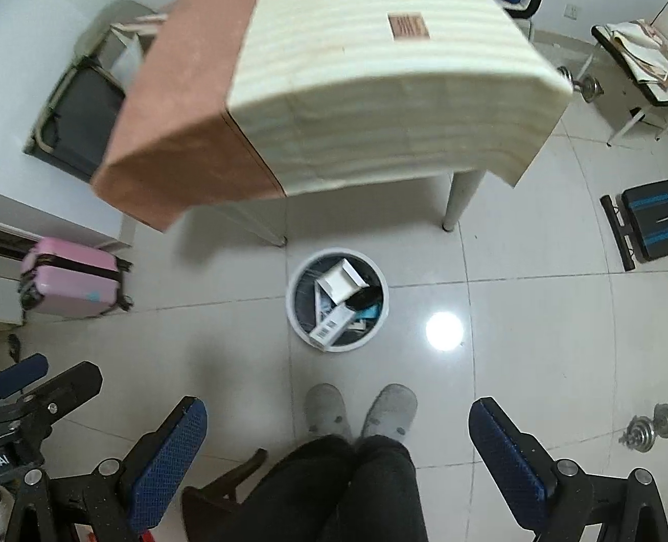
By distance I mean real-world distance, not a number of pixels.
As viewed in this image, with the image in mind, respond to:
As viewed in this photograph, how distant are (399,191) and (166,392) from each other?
3.963 ft

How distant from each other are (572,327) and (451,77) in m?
0.958

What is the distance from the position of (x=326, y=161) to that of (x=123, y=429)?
1.491m

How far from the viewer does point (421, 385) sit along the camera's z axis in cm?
92.0

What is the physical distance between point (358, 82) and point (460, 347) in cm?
83.4

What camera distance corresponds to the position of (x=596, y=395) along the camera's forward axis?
772mm

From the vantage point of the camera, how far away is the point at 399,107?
39.4 cm

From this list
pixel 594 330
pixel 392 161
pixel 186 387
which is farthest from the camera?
pixel 186 387

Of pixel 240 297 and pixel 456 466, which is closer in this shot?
pixel 456 466

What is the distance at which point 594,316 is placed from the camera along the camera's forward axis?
2.756 ft

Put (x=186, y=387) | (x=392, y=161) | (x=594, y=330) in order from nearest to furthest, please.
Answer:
(x=392, y=161) < (x=594, y=330) < (x=186, y=387)

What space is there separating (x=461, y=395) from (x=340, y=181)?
29.38 inches

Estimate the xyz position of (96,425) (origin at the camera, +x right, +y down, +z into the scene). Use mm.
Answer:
(-1279, 772, 1169)

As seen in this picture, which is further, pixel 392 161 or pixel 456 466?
pixel 456 466

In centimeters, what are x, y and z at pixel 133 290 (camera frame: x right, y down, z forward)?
(-92.6, 6.2, 124.6)

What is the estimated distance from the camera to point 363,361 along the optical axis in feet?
3.200

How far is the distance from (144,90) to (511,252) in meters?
1.116

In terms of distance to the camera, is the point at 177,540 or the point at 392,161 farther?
the point at 177,540

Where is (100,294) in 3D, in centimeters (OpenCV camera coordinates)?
(-100.8, 6.6, 109.0)

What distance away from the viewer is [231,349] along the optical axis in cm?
107.9

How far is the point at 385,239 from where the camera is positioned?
1.048m

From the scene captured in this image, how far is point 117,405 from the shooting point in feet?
3.777

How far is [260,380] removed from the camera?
1.034 metres
